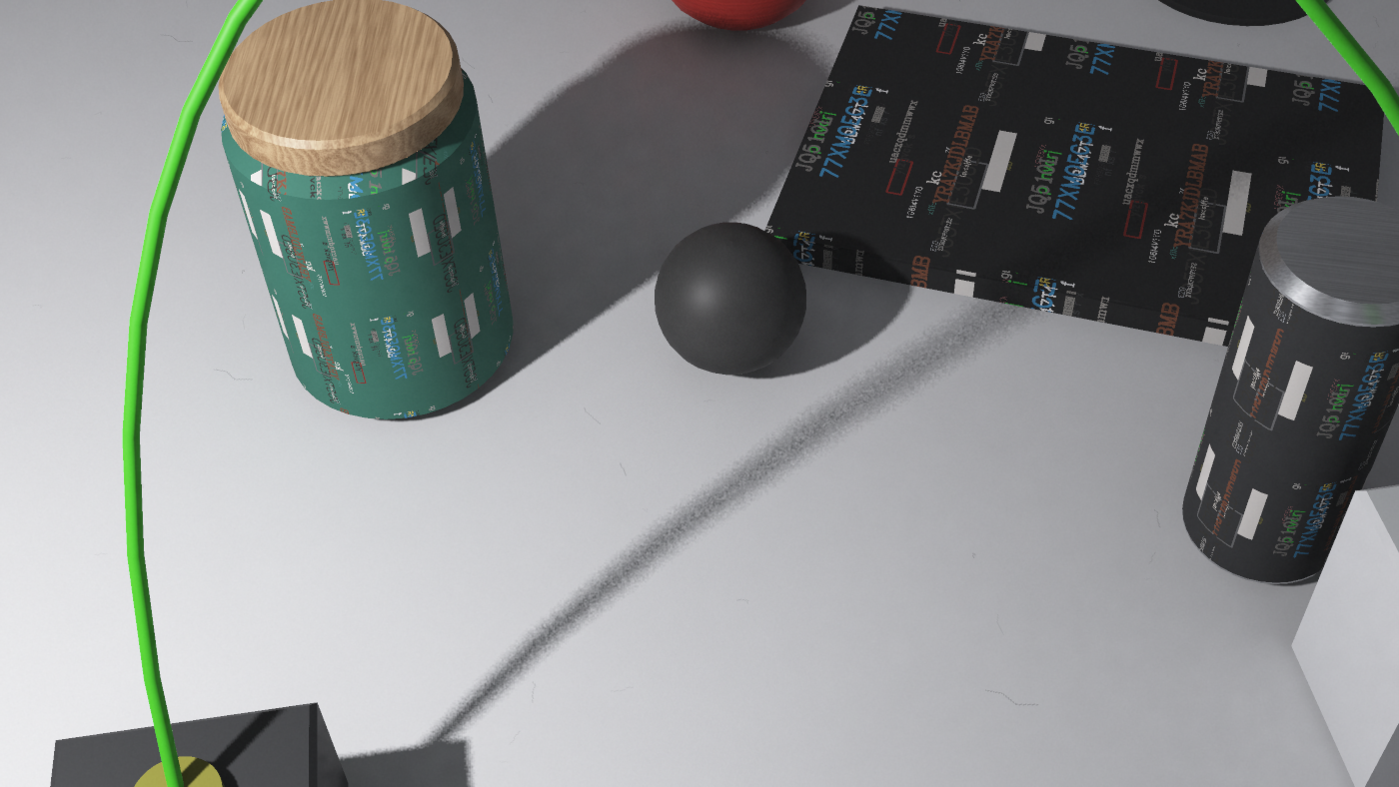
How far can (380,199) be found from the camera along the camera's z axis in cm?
55.3

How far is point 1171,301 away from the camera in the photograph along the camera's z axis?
0.65 metres

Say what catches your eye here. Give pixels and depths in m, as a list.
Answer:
- ball (730,298): 0.607 m
- jar (369,205): 0.553 m

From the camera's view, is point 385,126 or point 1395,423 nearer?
point 385,126

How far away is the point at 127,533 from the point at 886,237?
1.105ft

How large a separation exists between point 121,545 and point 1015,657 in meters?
0.31

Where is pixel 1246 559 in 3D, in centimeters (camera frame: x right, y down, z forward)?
(18.2, 5.5, 56.6)

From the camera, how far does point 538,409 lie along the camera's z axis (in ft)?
2.10

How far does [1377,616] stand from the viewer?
1.619 ft

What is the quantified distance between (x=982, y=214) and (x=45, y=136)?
1.352ft

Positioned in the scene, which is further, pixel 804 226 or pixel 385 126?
pixel 804 226

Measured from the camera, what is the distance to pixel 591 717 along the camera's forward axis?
0.55 m

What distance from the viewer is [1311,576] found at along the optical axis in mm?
578

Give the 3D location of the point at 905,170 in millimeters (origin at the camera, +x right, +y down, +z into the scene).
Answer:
(85, -92, 704)

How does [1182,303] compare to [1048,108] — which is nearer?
[1182,303]

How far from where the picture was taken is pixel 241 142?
0.55 metres

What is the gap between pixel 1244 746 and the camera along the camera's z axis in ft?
1.76

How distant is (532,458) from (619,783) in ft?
0.45
